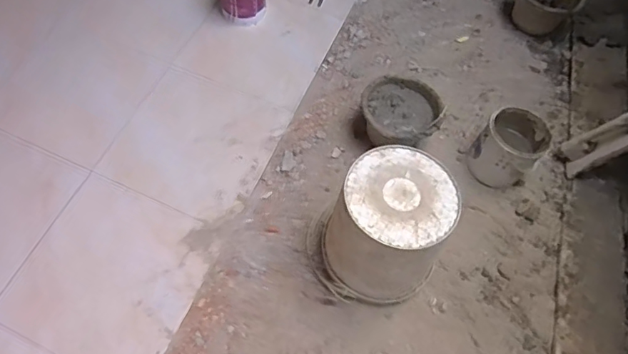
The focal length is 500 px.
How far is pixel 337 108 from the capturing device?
1664mm

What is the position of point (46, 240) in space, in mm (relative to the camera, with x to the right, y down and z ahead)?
(-764, 182, 1381)

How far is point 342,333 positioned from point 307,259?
0.704 feet

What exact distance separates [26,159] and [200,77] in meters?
0.606

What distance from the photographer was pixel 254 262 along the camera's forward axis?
1.425 meters

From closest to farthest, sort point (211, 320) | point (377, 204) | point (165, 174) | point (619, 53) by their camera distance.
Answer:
point (377, 204), point (211, 320), point (165, 174), point (619, 53)

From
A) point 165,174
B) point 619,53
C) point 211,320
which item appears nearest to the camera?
point 211,320

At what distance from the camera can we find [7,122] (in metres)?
1.485

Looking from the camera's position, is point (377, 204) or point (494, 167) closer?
point (377, 204)

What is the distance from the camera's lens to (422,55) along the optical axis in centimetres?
176.7

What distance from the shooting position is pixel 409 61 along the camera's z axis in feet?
5.765

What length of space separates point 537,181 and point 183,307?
109.3 centimetres

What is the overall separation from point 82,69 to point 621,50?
185.5cm

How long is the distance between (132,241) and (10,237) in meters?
0.386

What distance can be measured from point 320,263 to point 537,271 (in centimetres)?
58.9

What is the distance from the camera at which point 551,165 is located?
1611mm

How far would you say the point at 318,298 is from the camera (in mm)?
1366

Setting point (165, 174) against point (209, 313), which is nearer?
point (209, 313)

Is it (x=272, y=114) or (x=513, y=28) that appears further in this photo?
(x=513, y=28)

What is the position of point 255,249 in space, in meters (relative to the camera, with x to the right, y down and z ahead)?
(-0.169, 0.208, 1.440)

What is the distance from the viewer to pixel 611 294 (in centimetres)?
141.0

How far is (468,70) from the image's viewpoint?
1744 mm

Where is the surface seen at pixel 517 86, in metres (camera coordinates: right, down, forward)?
(0.677, -0.303, 1.728)
